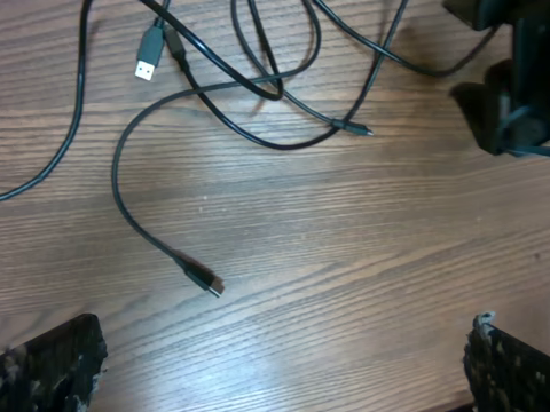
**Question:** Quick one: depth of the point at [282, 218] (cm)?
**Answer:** 34.7 cm

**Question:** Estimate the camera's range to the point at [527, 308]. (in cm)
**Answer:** 42.3 cm

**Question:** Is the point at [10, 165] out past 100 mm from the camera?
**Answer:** Yes

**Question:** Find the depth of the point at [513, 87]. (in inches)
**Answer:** 9.1 in

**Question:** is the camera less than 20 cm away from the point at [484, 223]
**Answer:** No

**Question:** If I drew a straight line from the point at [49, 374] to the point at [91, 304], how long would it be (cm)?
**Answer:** 27.8 cm

